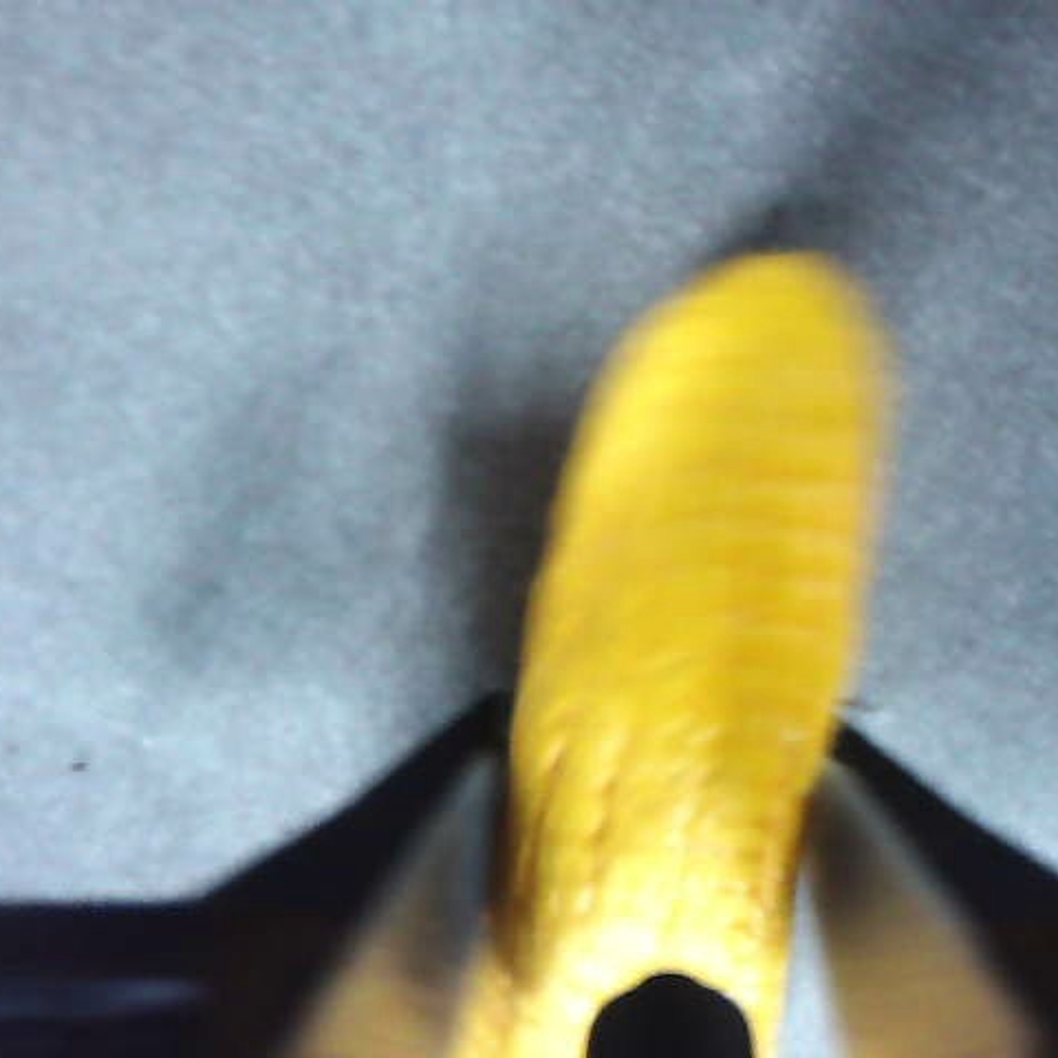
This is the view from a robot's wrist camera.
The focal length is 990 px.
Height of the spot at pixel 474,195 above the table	0 cm
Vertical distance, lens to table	13 cm
